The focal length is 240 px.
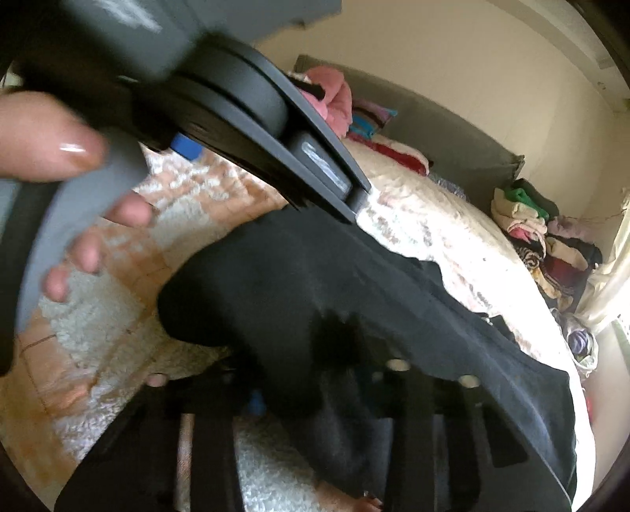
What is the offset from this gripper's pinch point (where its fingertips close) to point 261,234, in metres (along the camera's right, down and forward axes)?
(-0.036, -0.053, 0.033)

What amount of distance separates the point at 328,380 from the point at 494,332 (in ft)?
0.716

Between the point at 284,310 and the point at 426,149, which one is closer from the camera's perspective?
the point at 284,310

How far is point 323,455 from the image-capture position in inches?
3.02

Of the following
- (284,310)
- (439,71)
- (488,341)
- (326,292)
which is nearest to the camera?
(284,310)

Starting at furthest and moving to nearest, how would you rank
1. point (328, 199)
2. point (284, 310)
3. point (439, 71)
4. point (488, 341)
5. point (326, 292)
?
point (439, 71) → point (488, 341) → point (326, 292) → point (284, 310) → point (328, 199)

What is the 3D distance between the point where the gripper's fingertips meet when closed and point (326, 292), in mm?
30

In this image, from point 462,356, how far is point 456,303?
0.084 m

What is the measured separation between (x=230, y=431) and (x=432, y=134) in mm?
1985

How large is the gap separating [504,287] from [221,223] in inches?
21.96

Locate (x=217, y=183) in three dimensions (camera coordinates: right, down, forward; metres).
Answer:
(-0.115, -0.091, 0.265)

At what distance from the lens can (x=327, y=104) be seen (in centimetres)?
134.3

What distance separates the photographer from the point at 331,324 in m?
0.132

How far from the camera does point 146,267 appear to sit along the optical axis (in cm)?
14.1

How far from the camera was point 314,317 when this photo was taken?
0.426 feet

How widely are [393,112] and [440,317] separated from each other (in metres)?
1.768

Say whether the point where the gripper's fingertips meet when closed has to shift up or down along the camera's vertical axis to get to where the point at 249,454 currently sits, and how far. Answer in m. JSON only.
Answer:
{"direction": "down", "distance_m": 0.054}

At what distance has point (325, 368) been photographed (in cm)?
10.6

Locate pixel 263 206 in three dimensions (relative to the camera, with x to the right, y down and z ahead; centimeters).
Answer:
(-5.1, -5.5, 24.5)

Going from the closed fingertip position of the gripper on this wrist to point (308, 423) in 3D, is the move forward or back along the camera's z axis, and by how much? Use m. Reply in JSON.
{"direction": "back", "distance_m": 0.045}

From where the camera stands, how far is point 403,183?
83.0 centimetres

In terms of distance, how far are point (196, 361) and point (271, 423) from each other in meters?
0.052

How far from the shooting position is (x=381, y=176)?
75.9 centimetres

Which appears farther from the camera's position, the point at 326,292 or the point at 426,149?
the point at 426,149

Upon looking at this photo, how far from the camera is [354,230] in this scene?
0.236 meters

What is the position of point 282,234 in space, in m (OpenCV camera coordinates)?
(-0.022, -0.017, 0.174)

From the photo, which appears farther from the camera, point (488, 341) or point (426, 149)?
point (426, 149)
